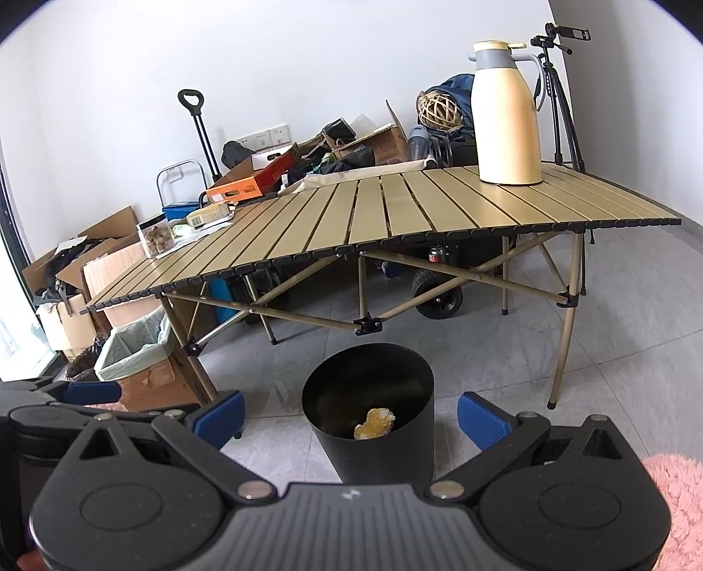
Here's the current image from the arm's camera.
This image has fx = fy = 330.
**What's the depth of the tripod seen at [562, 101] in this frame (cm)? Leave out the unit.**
87.6

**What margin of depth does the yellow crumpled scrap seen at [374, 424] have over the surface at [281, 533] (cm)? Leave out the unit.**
60.4

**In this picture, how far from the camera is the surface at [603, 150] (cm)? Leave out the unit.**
188.1

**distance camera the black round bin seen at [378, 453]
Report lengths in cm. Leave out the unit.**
44.4

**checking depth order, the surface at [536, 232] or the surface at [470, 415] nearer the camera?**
surface at [470, 415]

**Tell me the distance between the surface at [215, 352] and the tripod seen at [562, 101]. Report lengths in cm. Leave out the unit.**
172.5

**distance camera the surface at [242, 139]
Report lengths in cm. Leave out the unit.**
131.4

